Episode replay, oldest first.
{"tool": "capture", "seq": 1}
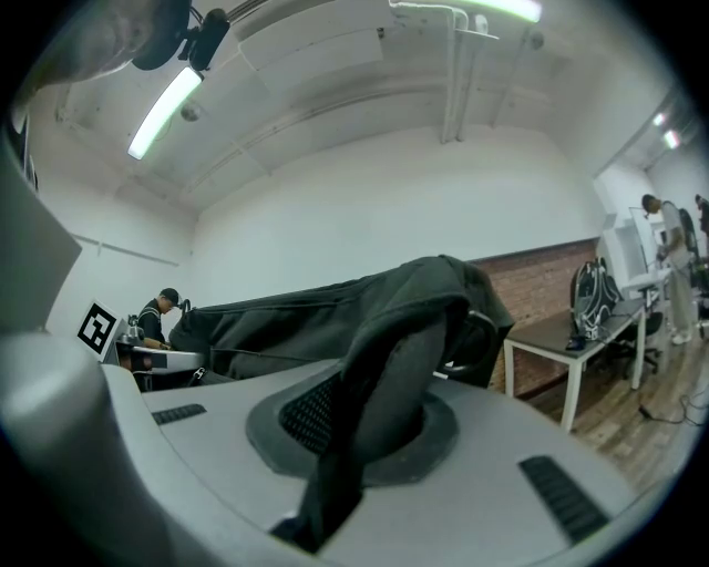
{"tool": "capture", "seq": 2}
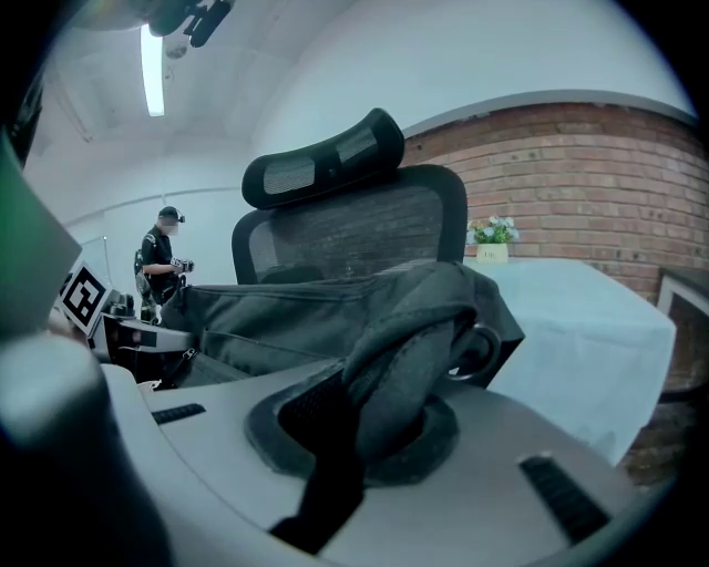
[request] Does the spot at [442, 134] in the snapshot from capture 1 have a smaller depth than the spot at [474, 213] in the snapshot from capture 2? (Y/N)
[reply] N
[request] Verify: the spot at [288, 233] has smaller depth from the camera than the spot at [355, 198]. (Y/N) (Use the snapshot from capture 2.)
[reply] N
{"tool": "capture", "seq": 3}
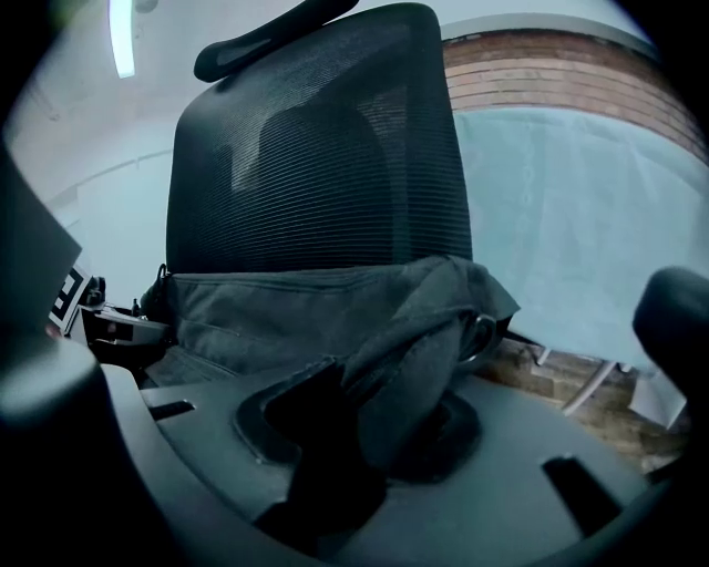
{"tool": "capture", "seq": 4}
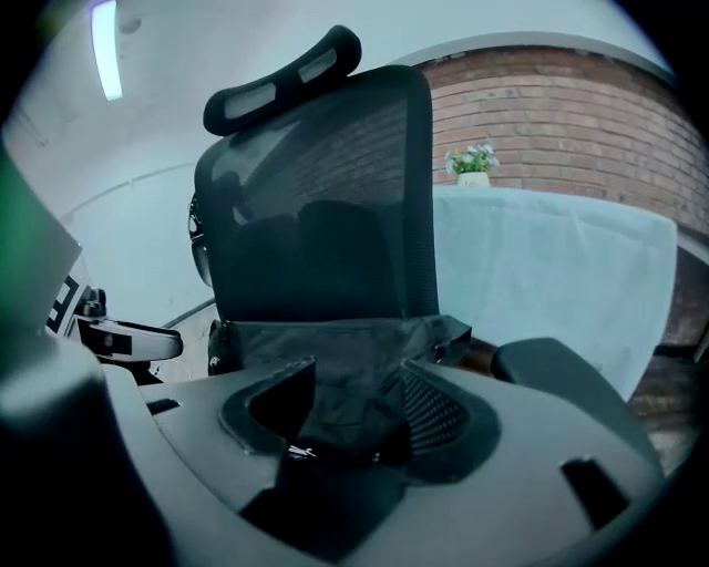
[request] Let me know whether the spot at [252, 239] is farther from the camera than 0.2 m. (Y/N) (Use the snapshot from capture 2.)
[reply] Y
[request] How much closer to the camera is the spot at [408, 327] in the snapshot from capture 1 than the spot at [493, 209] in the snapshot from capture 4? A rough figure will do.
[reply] 0.3 m
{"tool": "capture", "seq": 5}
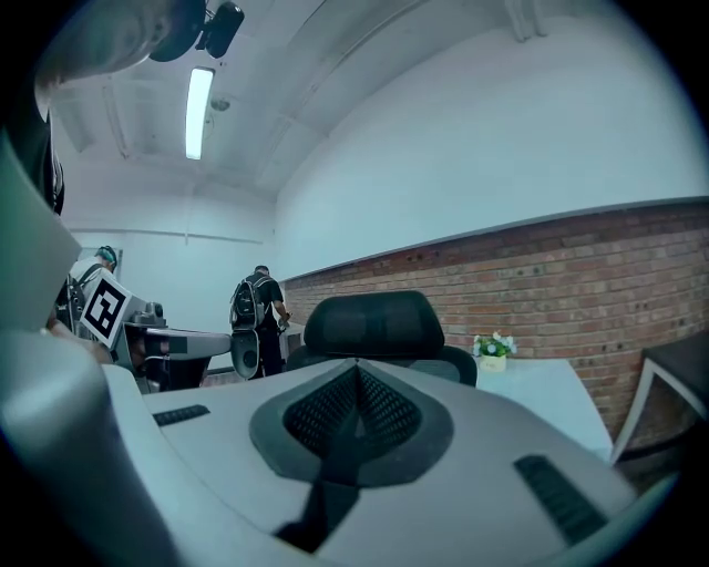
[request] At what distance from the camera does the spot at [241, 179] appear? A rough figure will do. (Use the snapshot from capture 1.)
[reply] 1.7 m
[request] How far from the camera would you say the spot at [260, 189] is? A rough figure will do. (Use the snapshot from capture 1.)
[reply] 1.7 m
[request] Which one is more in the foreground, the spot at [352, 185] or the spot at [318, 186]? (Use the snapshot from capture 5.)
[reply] The spot at [352, 185]
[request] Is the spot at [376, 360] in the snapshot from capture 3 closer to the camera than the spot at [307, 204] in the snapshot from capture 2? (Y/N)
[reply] Y
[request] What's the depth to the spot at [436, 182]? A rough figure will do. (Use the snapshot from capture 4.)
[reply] 0.7 m
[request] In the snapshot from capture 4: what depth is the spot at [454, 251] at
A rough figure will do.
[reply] 0.5 m
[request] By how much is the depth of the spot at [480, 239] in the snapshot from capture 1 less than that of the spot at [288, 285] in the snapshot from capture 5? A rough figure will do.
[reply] 1.5 m
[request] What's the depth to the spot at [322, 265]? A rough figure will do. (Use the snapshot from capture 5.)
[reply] 1.6 m
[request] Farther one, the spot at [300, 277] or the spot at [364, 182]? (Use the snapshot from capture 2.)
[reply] The spot at [300, 277]
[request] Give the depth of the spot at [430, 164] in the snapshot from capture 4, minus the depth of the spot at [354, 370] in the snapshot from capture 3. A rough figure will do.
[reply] 0.1 m
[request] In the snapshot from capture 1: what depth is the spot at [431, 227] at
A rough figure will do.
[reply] 1.2 m
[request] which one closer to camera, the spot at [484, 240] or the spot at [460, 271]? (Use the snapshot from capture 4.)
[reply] The spot at [484, 240]
